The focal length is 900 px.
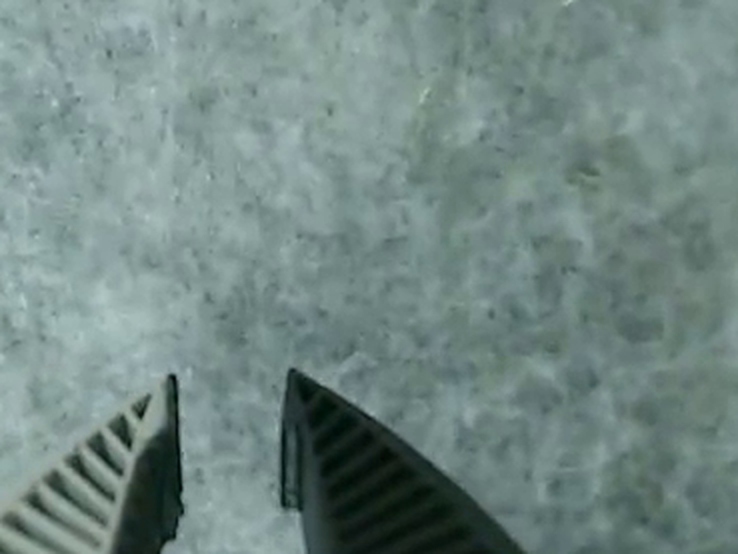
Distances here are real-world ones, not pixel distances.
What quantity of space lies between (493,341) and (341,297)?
0.025 m

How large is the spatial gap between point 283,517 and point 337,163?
5.8 cm

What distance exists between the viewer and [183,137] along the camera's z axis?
0.144 m

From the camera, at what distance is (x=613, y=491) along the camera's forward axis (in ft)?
0.482

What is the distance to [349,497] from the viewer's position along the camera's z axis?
0.341 ft

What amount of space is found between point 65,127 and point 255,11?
0.118 feet

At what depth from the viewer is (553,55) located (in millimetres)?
146

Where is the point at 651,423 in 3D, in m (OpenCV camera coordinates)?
(0.044, 0.023, 0.147)

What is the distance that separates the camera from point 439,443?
0.146 metres

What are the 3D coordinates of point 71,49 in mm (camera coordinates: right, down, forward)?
(-48, -37, 143)

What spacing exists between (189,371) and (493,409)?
0.049 metres

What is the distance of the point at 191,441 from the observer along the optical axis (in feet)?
0.473

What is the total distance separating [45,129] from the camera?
0.468 feet

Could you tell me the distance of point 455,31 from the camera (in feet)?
0.477

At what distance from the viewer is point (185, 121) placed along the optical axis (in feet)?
0.471

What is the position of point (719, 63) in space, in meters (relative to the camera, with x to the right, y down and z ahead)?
(0.054, -0.033, 0.147)

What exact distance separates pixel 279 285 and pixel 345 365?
17 millimetres

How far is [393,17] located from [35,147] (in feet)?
0.201
